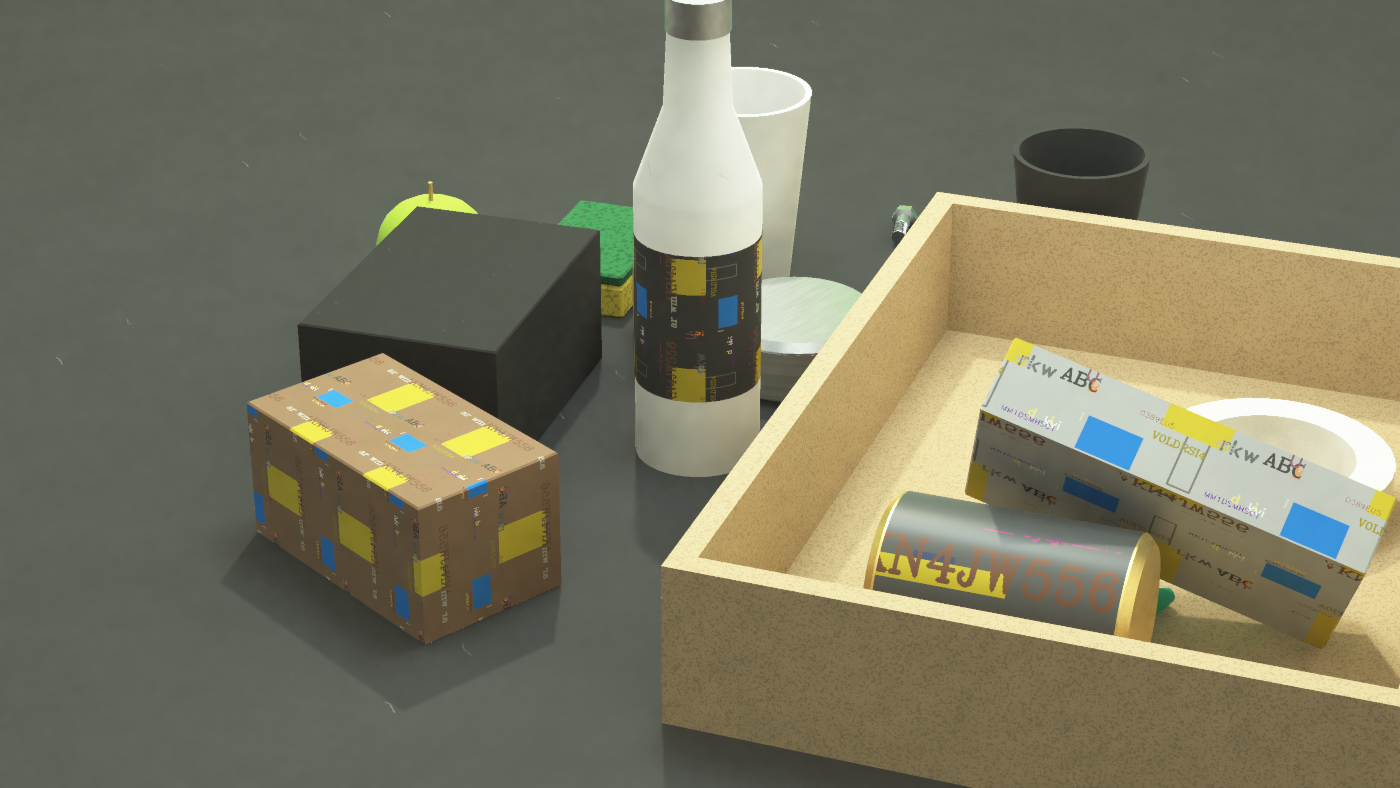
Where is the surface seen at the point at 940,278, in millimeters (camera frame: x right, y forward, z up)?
(123, 1464, 59)

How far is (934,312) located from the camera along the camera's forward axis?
1.464 meters

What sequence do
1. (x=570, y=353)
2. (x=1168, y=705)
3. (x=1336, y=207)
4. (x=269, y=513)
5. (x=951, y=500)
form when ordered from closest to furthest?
(x=1168, y=705), (x=951, y=500), (x=269, y=513), (x=570, y=353), (x=1336, y=207)

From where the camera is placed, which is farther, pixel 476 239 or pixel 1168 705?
pixel 476 239

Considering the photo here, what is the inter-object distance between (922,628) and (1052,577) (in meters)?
0.068

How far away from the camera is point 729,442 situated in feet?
4.454

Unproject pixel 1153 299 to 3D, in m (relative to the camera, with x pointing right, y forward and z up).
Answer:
(0.229, 1.447, 0.048)

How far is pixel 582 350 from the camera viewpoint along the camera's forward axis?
1439 mm

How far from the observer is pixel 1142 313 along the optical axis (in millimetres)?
1453

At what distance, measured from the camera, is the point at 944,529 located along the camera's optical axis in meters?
1.169

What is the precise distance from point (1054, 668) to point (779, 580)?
11.4 centimetres

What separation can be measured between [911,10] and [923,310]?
0.544 meters

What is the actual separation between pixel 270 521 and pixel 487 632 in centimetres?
12.9

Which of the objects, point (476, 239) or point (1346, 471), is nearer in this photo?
point (1346, 471)

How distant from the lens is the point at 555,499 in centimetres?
125.1

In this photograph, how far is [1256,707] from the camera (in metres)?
1.075

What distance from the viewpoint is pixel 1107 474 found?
1168 mm
